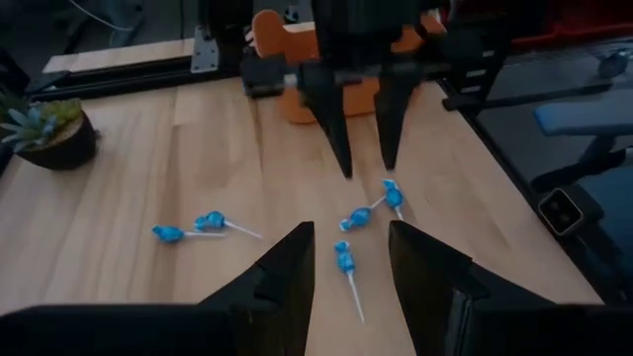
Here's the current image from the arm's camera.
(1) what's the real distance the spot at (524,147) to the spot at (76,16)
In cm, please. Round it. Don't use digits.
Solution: Three hundred forty centimetres.
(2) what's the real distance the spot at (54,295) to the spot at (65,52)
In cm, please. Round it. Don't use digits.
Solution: Two hundred seventy centimetres.
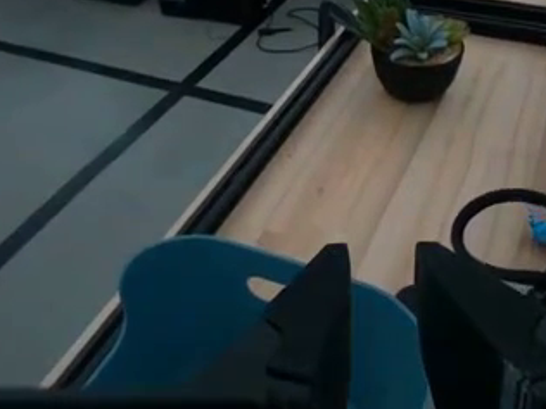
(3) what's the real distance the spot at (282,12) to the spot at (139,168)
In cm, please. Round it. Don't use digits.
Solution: One hundred fourteen centimetres.
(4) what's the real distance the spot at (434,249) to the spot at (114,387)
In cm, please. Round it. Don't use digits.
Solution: Twenty-nine centimetres.
